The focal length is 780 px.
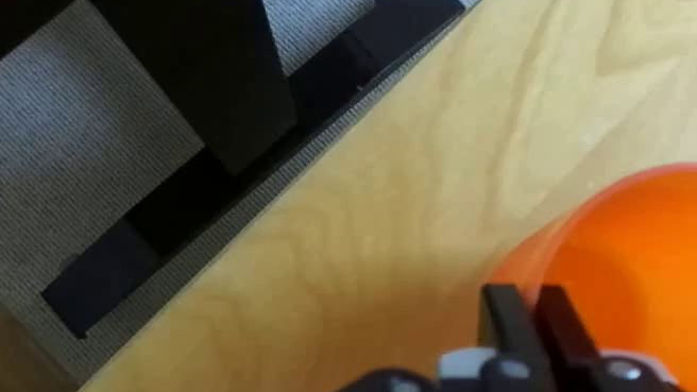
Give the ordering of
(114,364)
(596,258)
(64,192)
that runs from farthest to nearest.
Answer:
(64,192)
(114,364)
(596,258)

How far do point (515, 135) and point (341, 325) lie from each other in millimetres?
90

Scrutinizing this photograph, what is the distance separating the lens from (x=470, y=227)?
0.27 meters

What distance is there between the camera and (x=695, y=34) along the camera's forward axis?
28.0cm

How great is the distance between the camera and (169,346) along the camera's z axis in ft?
0.86

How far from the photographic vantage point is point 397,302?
265mm

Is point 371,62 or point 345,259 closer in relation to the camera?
point 345,259

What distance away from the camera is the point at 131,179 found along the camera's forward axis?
1.06 m

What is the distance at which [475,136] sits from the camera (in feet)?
0.90

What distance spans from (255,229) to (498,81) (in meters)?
0.10

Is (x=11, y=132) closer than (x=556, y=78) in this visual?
No

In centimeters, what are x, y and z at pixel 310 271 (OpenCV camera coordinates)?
(-1.3, 2.6, 26.8)

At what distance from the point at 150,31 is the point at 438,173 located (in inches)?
11.65

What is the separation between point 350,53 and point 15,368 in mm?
601

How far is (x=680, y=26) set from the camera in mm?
281

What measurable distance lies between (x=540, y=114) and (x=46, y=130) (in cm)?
94.0

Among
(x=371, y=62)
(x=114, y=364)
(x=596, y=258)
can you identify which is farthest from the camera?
(x=371, y=62)

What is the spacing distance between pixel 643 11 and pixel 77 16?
0.97 metres

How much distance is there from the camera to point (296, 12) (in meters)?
1.07

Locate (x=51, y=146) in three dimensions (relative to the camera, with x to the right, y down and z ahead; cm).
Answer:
(-40.1, -6.6, 108.0)

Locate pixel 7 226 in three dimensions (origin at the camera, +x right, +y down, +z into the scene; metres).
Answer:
(-0.456, 0.043, 1.066)

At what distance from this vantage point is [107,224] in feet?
3.46
